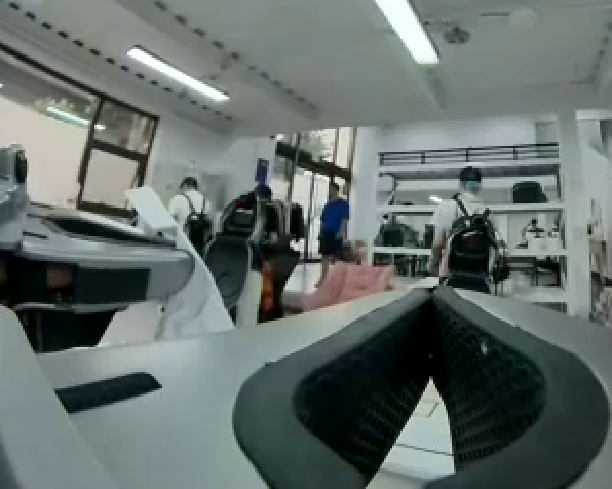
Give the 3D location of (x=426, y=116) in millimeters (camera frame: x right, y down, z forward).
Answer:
(1411, -1541, 3369)

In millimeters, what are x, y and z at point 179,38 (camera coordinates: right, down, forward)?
(-1378, -1838, 2703)

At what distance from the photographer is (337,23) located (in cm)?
221.9

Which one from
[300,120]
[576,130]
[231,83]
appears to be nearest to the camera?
[576,130]

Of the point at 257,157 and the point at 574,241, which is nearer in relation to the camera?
the point at 574,241

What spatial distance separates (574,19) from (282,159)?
6040mm

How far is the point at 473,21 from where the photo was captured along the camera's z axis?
68.93 inches

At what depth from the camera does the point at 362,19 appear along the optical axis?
207.9 centimetres

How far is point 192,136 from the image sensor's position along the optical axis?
16.862 ft

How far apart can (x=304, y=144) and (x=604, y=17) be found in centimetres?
609.3

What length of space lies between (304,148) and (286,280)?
14.906 ft

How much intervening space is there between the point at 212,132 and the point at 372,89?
123.38 inches

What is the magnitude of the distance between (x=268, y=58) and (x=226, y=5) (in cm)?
87.4

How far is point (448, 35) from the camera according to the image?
1.582 meters

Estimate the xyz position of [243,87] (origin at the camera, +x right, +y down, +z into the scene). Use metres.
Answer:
(-0.946, -1.991, 3.957)

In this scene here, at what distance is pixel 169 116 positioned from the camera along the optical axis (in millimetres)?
4831

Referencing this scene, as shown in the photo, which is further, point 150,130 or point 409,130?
point 409,130

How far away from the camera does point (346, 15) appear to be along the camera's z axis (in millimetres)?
2078

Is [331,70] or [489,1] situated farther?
[331,70]

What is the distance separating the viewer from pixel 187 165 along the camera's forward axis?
5.179m

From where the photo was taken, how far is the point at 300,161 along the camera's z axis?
6.840m

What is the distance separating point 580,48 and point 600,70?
0.433m

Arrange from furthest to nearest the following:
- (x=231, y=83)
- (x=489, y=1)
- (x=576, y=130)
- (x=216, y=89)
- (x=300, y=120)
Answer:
(x=300, y=120), (x=231, y=83), (x=216, y=89), (x=576, y=130), (x=489, y=1)
